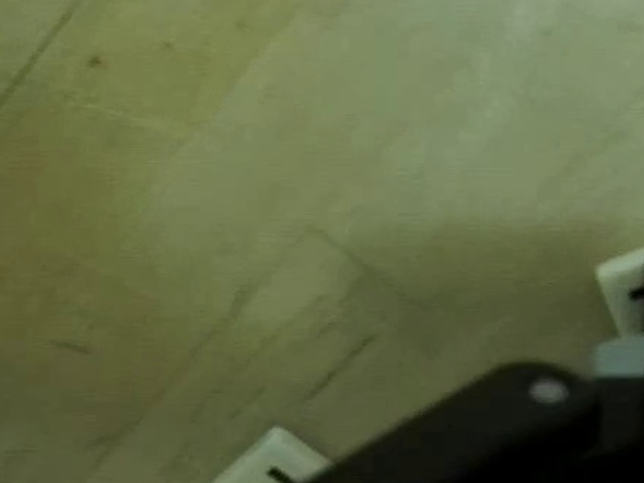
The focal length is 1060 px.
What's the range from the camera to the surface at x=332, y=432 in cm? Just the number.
18.7
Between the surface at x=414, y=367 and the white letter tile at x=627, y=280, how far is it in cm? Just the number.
3.9
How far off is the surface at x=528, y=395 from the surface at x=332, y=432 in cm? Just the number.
7.6
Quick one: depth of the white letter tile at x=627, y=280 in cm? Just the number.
16.9
